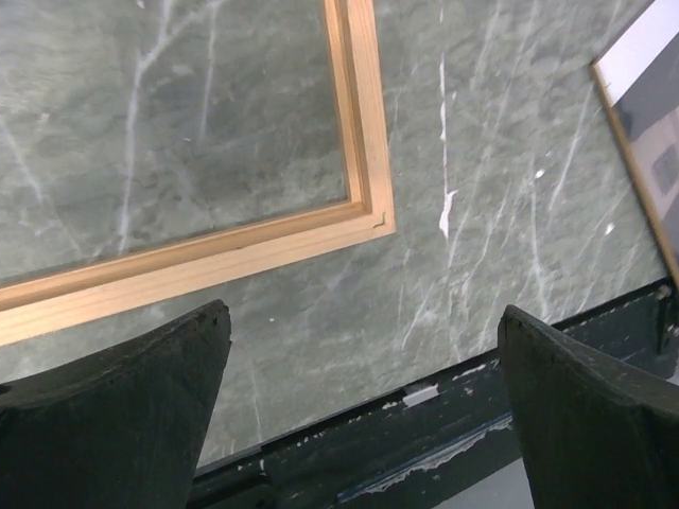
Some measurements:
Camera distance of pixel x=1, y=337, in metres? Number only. 0.21
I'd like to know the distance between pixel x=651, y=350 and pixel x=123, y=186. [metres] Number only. 0.51
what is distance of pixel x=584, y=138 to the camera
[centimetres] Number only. 33
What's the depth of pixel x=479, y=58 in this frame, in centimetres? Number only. 28
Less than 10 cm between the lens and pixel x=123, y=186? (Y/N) N
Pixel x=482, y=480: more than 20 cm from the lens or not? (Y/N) Y
